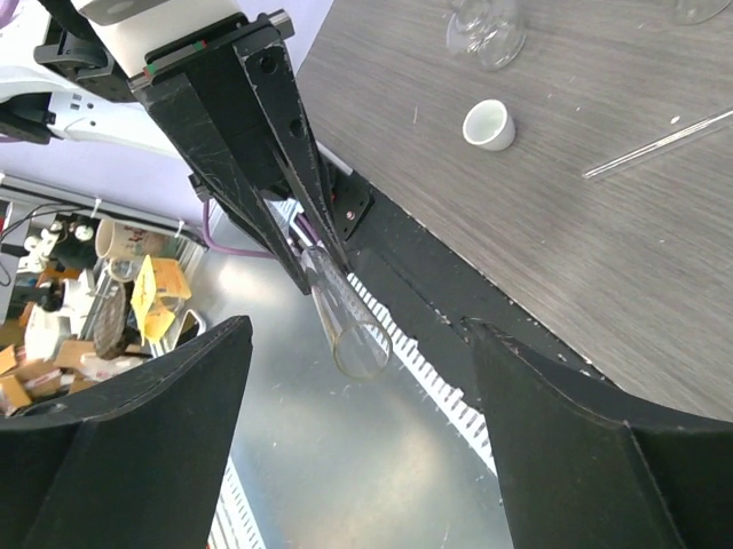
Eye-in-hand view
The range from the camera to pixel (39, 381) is 2897 mm.
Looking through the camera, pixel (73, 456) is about 58 mm away.
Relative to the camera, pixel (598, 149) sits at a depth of 382 mm.
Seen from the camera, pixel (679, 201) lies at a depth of 332 mm.
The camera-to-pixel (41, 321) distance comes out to 2705 mm.
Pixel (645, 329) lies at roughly 334 mm from the camera.
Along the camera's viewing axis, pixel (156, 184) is 804 mm out.
